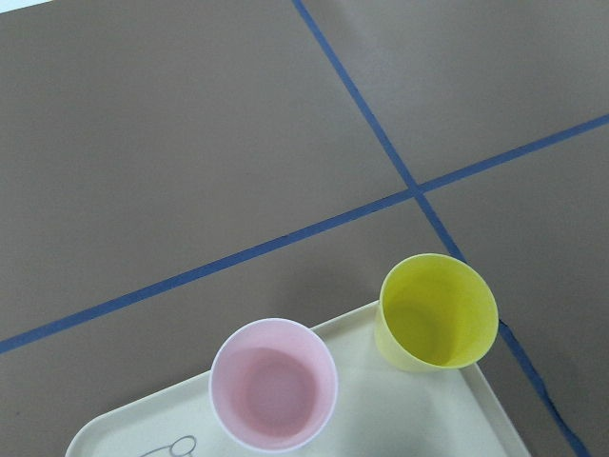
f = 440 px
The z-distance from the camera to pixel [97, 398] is 33.5 cm.
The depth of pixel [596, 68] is 50.2 cm.
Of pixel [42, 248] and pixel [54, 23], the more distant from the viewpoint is pixel [54, 23].
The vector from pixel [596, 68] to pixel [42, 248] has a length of 60.8 cm.
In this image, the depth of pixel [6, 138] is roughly 43.5 cm.
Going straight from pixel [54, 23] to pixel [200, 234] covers 32.9 cm.
